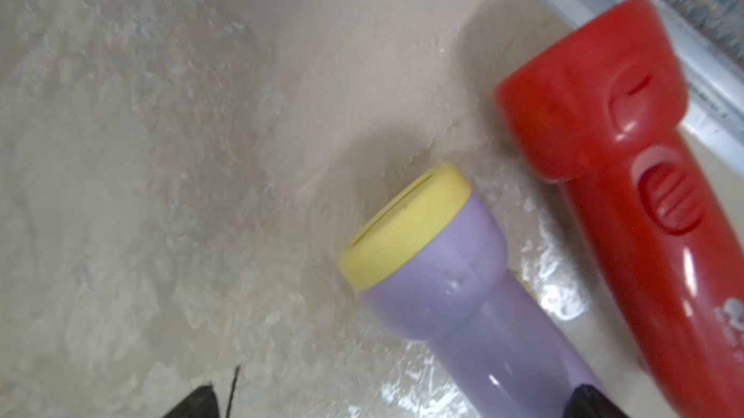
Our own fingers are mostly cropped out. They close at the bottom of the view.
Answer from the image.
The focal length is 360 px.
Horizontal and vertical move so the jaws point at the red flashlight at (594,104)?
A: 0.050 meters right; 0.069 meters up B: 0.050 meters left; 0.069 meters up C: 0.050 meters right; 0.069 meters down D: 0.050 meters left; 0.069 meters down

A

